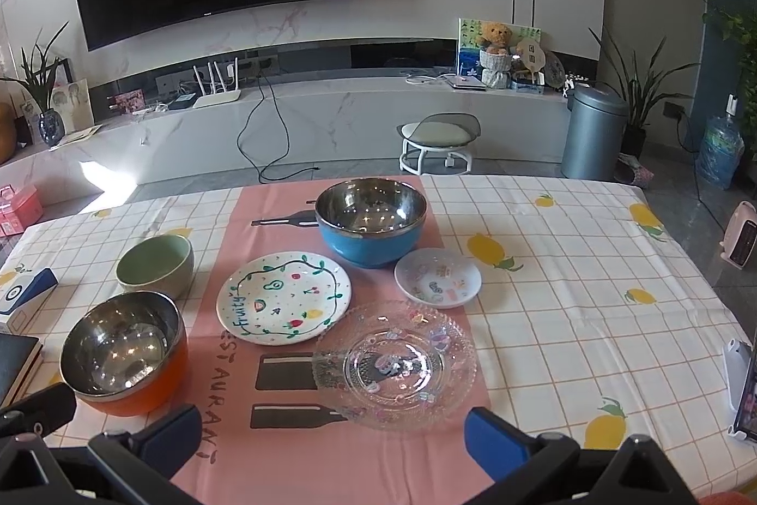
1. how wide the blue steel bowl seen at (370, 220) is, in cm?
12 cm
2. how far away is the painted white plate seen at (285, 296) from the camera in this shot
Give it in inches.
17 in
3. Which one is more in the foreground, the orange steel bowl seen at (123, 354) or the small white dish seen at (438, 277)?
The orange steel bowl
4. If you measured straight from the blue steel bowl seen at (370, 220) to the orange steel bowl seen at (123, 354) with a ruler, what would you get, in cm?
31 cm
